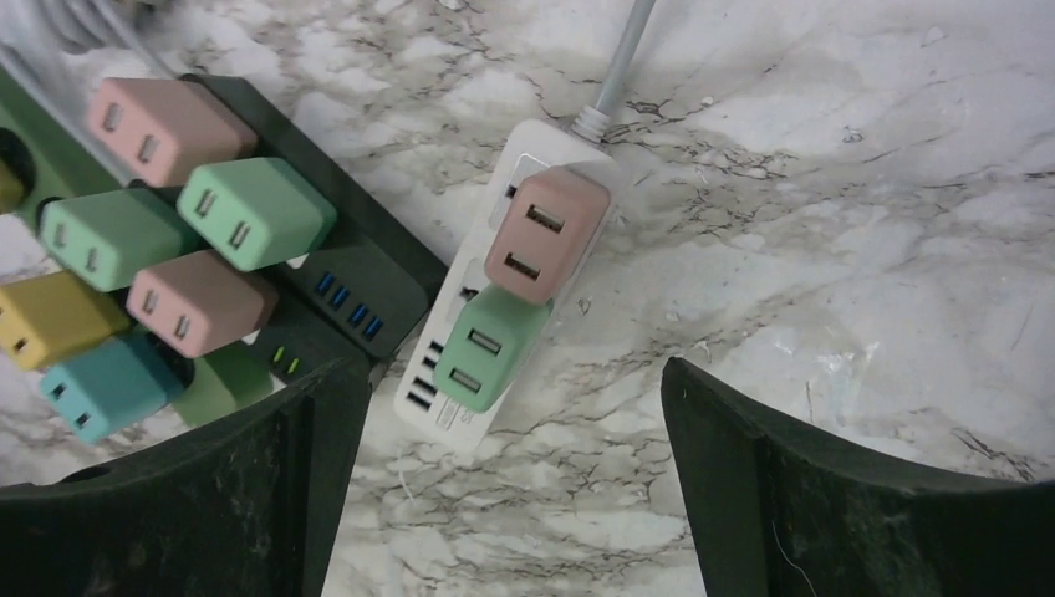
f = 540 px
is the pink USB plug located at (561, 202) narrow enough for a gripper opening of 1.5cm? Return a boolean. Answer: False
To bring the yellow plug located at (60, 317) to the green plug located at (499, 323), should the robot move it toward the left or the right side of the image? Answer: Right
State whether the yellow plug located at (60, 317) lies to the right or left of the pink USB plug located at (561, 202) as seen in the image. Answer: Left
